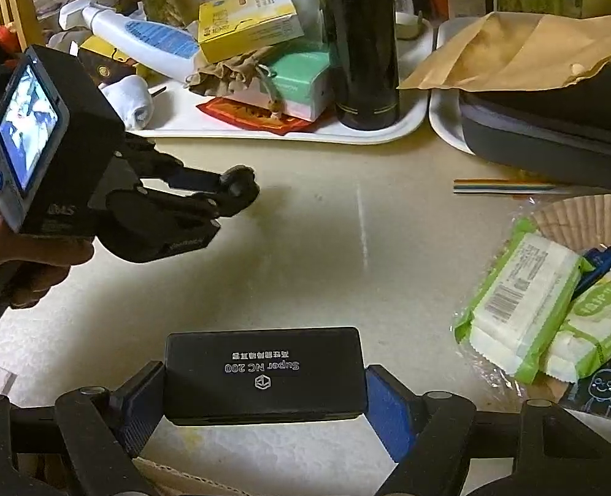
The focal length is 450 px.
what's the real distance the flat black box at column 264, row 375 to the dark zip case at column 573, row 132
I need it in inches.

11.2

For this photo, is the point at column 333, row 146 or the dark zip case at column 573, row 132 closer to the camera?

dark zip case at column 573, row 132

Now find how far the point at column 395, row 341 is from the point at column 40, row 370. I need it in inches.

10.7

depth from camera for the flat black box at column 264, row 375
I need it in inches.

5.5

how far away is the point at column 221, row 339 from the camera in this shot
I need it in inches.

5.8

Which is nearer in depth, the point at column 84, row 274 or the point at column 40, row 370?

point at column 40, row 370

